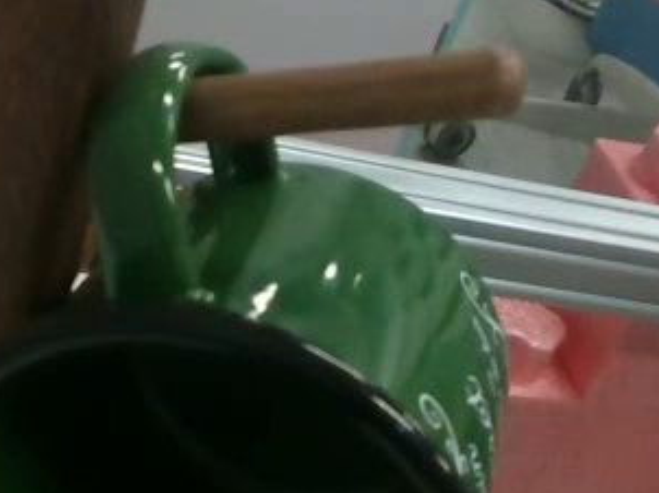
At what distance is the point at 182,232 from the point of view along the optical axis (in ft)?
0.61

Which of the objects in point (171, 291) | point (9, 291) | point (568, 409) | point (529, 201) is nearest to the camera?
point (171, 291)

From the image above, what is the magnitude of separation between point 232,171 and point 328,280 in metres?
0.03

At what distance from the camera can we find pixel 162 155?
0.598 ft

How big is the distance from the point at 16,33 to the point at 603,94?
7.640 feet

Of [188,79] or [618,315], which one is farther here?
[618,315]

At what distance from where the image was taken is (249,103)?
190 mm

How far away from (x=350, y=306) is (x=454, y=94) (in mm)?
33

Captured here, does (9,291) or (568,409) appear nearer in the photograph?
(9,291)

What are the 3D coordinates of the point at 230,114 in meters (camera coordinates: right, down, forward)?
(-0.014, -0.019, 0.191)

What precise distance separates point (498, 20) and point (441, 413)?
2.65 metres

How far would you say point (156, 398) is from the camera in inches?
8.95

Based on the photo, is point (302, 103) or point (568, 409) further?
point (568, 409)

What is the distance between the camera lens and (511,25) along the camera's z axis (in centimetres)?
277.5

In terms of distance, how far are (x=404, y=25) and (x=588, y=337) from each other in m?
0.30

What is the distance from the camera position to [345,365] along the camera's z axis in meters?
0.17

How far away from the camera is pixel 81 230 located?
0.21 metres

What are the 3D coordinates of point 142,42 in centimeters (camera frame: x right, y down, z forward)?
(-14.5, -15.9, 103.3)

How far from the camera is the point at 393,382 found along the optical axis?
180mm

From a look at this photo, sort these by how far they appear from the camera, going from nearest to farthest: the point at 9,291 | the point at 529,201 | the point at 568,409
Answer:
the point at 9,291
the point at 529,201
the point at 568,409

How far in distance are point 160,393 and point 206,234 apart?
39mm

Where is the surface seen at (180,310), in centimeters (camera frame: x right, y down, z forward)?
(-1.9, 0.8, 17.1)

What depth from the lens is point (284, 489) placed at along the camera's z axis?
22.6cm
